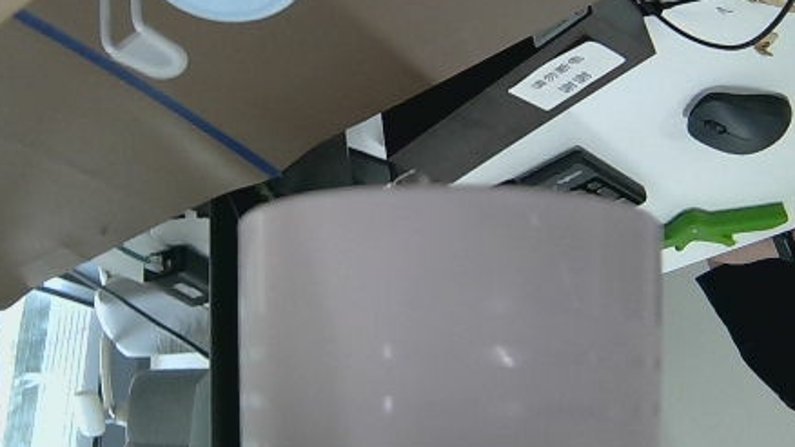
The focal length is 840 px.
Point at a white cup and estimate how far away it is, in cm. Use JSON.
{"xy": [452, 344], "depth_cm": 10.1}
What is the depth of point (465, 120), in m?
0.692
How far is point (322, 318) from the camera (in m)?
0.107
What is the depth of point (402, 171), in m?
0.751
